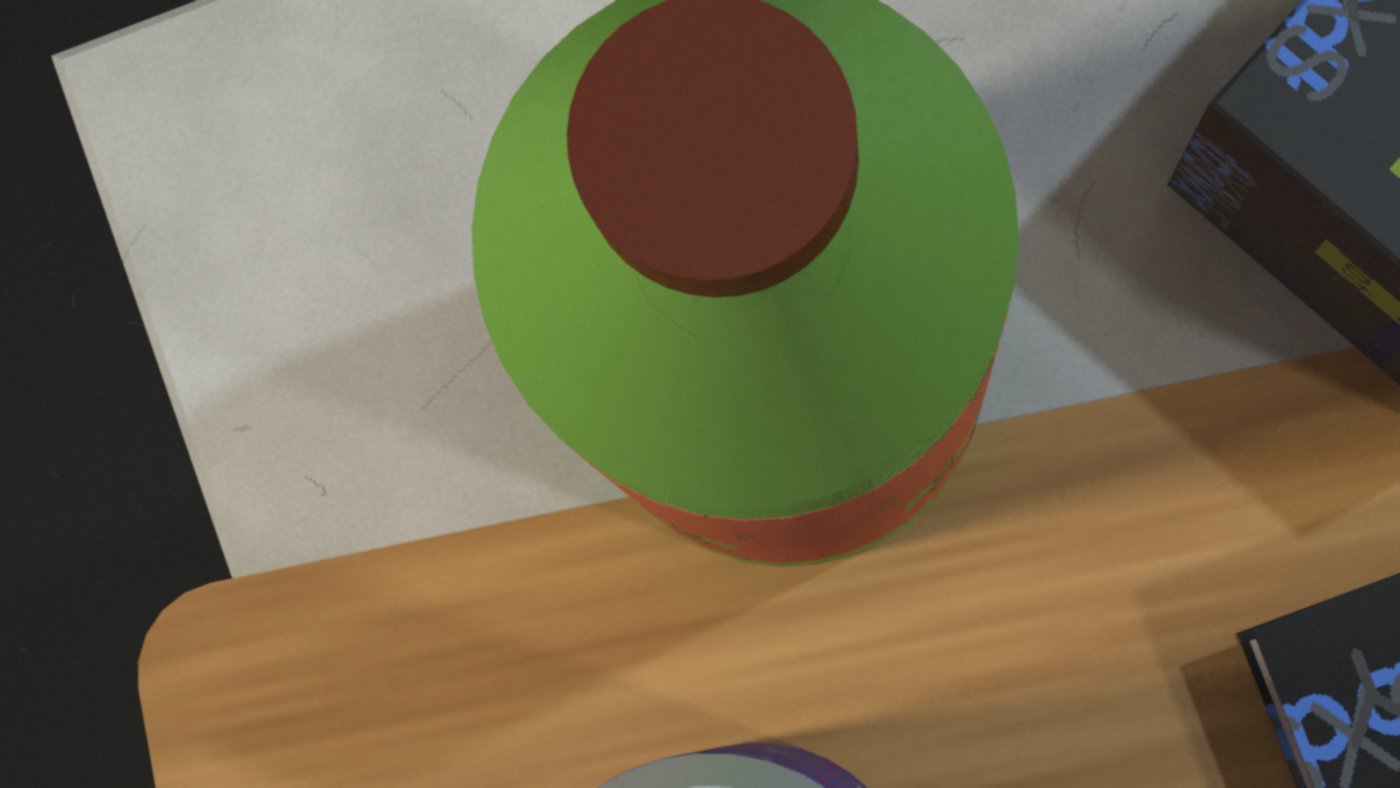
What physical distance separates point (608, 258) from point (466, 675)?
0.626 feet

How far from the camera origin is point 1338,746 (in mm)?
469

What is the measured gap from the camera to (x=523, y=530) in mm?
505

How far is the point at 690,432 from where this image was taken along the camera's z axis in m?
0.34

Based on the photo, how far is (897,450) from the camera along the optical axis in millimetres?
355

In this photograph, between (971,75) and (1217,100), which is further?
(971,75)

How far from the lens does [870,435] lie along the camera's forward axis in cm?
35.0

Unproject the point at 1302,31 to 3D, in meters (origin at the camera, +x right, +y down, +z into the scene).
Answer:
(0.090, -0.054, 0.436)

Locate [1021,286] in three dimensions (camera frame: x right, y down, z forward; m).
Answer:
(0.056, -0.019, 0.504)

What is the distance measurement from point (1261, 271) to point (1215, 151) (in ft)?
0.16

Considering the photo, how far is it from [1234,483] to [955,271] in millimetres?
167

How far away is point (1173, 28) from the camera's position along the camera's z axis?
1.665 ft

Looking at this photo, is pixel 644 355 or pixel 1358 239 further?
pixel 1358 239

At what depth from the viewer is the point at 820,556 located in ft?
1.57

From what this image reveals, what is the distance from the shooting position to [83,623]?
53.11 inches

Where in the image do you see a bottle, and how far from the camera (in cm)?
(754, 264), 29.7 cm

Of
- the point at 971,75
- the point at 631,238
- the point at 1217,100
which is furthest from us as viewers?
the point at 971,75

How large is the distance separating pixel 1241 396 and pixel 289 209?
17.0cm
